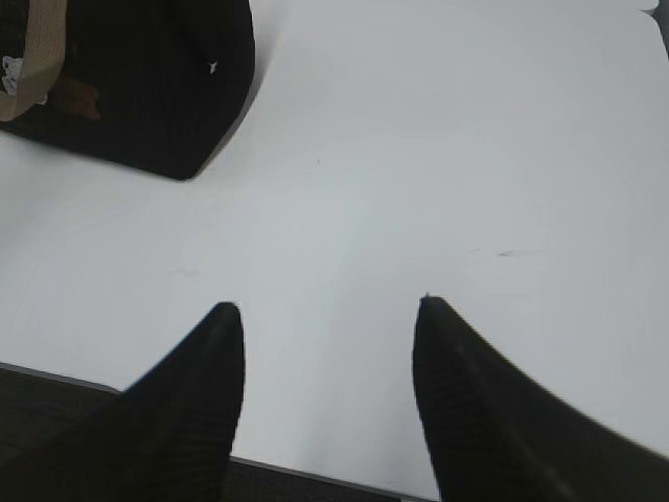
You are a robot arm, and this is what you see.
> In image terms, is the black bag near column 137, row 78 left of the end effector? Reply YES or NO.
YES
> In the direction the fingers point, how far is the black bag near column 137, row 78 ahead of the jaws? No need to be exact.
0.29 metres
